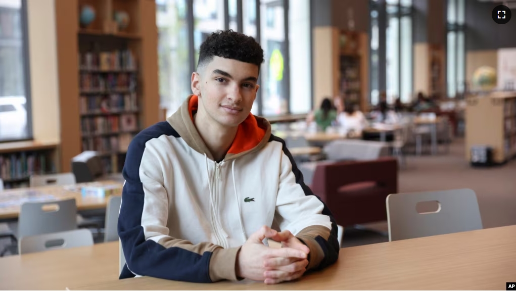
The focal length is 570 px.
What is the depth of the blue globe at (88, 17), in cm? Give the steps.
Endpoints: (85, 4), (85, 27)
Actual size ≈ 31.5 cm
Apparent size = 27 - 4 = 23 px
Depth = focal length * actual size / apparent size = 570 * 31.5 / 23 = 780.7 cm
